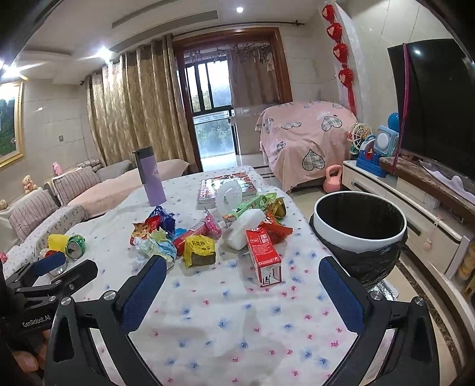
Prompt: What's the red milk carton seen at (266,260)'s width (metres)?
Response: 0.034

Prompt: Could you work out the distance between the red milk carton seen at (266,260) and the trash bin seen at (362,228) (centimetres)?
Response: 30.4

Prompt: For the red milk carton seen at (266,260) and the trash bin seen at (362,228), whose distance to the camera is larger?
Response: trash bin

